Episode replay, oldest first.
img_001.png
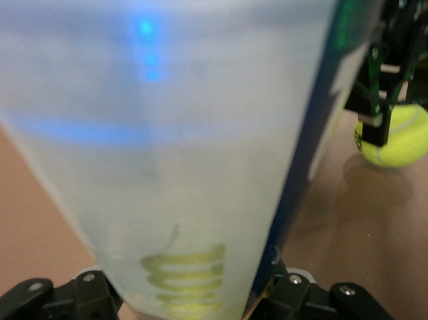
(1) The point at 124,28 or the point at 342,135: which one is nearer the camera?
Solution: the point at 124,28
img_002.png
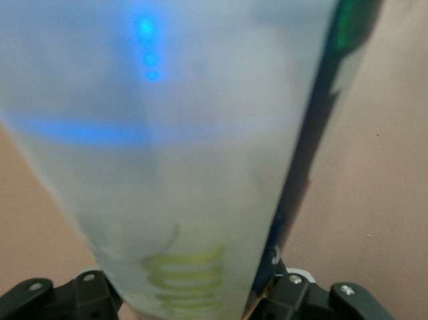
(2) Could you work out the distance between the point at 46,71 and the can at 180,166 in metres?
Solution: 0.089 meters
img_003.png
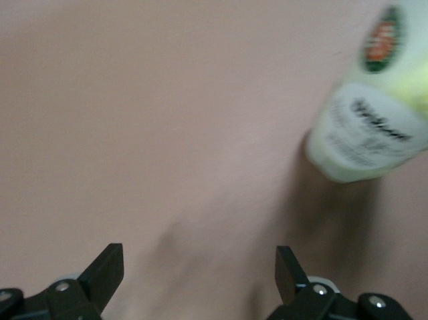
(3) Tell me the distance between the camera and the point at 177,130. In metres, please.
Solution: 0.237 meters
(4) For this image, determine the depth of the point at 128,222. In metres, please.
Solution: 0.203 meters
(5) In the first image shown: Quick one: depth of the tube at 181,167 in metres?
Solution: 0.052 meters
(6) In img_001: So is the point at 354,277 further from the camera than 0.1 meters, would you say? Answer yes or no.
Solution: yes
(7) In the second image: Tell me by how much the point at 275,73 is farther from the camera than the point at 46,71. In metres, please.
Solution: 0.048 meters
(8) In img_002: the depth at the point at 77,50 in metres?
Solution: 0.127 meters
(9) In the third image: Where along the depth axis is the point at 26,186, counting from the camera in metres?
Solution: 0.213 meters
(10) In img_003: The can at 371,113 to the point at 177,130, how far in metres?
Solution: 0.154 meters
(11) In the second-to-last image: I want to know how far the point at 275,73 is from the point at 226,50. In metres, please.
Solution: 0.052 meters
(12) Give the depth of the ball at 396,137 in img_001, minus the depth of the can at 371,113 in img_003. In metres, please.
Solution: 0.091 meters
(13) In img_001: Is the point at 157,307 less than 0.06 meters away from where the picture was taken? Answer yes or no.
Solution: no
